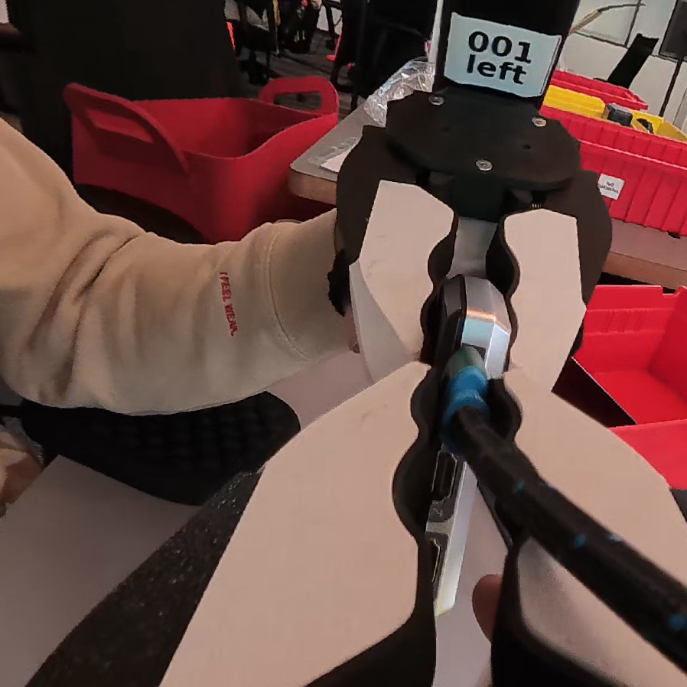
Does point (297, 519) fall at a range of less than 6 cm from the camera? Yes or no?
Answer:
no
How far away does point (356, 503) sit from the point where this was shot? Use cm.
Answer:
8.9 cm
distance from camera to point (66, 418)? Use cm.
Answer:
47.1 cm
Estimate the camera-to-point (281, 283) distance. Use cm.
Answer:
36.3 cm
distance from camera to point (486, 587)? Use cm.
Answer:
37.4 cm
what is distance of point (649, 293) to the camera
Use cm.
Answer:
61.4 cm
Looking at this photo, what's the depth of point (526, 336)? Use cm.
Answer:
17.1 cm
